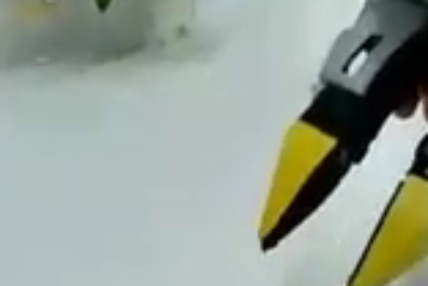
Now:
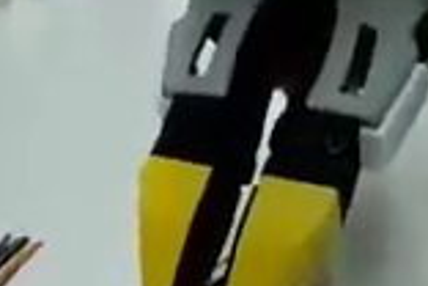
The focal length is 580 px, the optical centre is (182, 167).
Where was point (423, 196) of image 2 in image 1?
out of view
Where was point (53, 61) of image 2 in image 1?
[245, 135]
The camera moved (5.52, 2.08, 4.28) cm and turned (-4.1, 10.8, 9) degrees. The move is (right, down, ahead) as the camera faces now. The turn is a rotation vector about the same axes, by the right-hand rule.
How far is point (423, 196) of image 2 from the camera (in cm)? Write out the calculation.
Same point in image 1: out of view, so can't triangulate
Depth ≈ 26.0 cm
